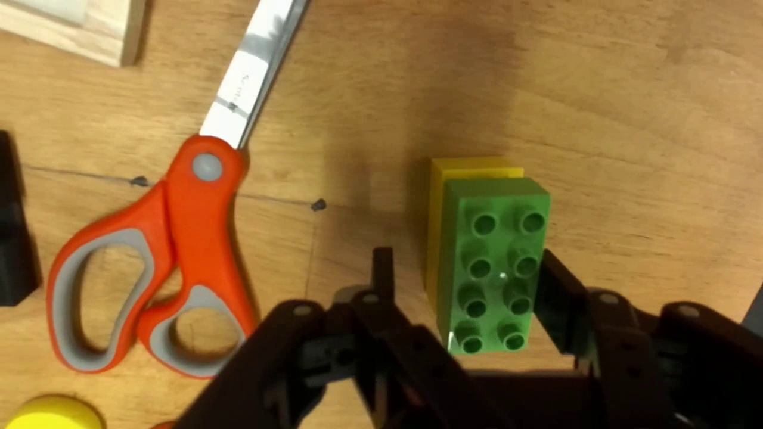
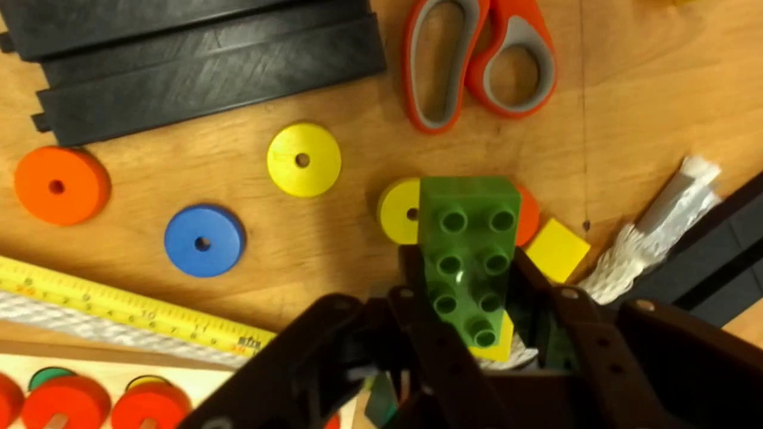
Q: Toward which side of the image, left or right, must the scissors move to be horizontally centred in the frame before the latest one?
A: Right
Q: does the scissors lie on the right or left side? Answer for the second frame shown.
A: Right
